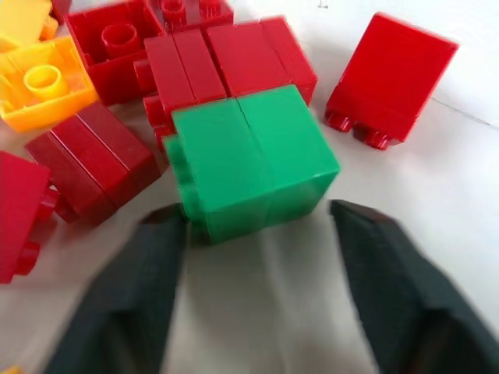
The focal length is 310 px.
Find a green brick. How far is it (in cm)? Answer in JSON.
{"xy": [302, 163], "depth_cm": 8.3}
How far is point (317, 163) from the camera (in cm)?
8.3
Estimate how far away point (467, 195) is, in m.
0.110
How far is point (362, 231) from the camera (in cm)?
8.1
